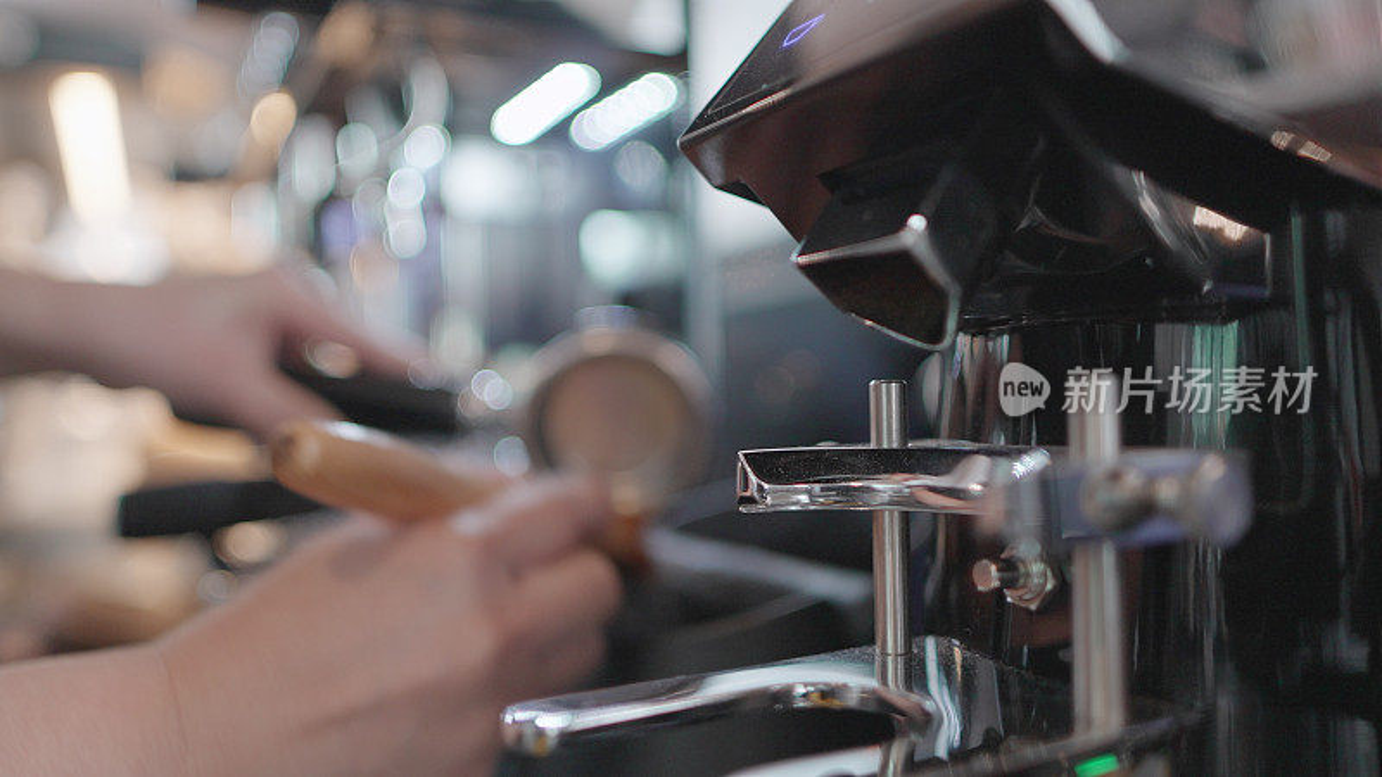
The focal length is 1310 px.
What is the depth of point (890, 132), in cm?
29.2
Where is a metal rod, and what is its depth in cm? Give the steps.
Position in the image: (1097, 582)
Opposite edges: (1097, 375), (1097, 731)
Size in the image = 731 - 375 = 356 px
Physical size ≈ 7.0 cm
Depth = focal length * physical size / size in the image = 1310 * 7.0 / 356 = 25.8 cm
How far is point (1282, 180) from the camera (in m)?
0.285
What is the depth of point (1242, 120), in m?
0.263
